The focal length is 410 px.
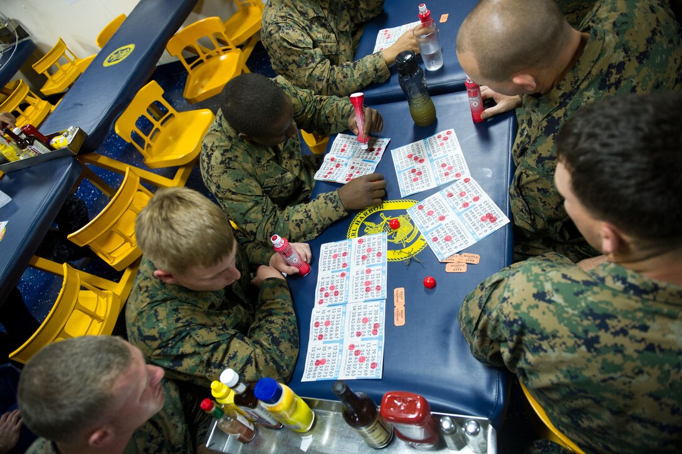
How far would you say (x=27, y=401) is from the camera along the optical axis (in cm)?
104

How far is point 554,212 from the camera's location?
1.47m

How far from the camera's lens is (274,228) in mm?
1889

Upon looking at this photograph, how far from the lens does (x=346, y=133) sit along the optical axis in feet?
7.00

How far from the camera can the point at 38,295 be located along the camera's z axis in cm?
339

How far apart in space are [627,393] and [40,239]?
2.82 meters

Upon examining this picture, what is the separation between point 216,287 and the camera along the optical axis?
1.49 meters

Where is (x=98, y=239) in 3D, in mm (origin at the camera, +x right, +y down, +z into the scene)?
(-1455, 73, 2434)

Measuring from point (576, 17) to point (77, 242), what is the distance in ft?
9.37

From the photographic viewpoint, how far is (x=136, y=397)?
1146 mm

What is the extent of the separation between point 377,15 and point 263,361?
2.32m

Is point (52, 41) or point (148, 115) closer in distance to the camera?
point (148, 115)

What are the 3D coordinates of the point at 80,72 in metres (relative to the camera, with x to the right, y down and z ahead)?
(-3.02, -1.79, 4.71)

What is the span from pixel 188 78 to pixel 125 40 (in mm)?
567

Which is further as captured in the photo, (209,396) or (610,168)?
(209,396)

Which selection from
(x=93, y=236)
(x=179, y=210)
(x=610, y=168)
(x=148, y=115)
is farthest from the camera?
(x=148, y=115)

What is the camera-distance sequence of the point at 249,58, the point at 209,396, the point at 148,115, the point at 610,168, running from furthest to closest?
the point at 249,58, the point at 148,115, the point at 209,396, the point at 610,168

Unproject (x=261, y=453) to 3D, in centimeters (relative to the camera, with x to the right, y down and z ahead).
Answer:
(-25, 71, 126)

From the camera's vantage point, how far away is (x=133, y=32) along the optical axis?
348cm

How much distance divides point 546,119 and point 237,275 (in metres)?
1.24

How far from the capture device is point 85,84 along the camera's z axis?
3.25 meters

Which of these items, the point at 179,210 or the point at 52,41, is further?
the point at 52,41

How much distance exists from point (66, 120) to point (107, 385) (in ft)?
8.83
